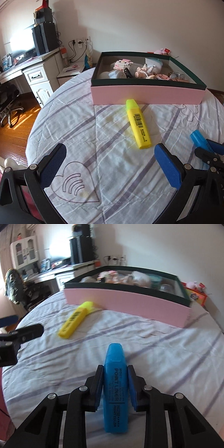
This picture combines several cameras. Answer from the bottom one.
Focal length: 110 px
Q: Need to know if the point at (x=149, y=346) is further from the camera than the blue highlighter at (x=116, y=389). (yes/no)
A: Yes.
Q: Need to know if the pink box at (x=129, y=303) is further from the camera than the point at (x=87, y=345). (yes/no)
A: Yes.
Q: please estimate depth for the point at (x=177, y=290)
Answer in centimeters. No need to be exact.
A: 25 centimeters.
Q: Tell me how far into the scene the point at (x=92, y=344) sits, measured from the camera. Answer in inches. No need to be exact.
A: 6 inches.
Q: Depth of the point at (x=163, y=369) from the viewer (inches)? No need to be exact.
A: 5 inches.
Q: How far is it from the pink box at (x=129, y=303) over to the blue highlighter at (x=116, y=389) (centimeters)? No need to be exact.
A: 15 centimeters.
